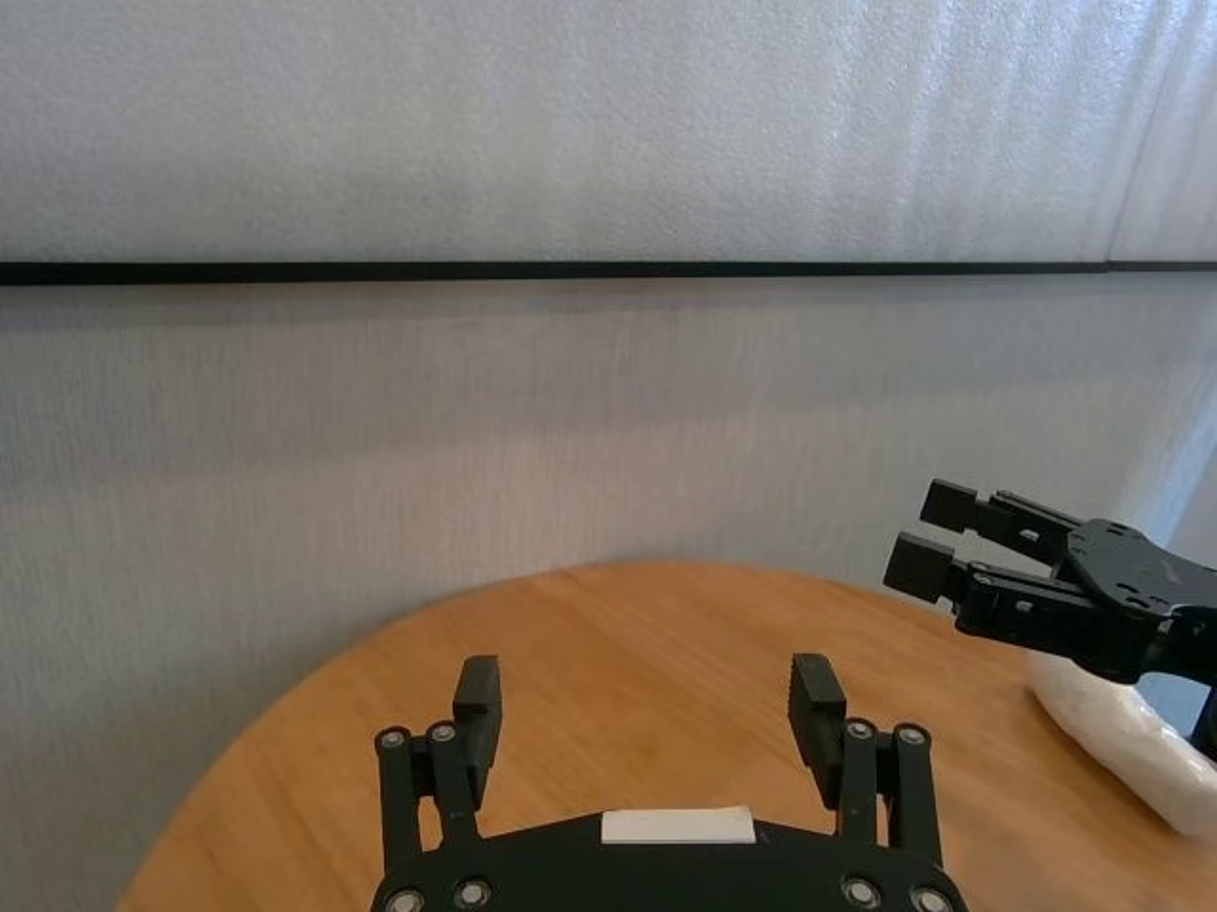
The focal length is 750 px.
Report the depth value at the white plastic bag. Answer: 42.2 centimeters
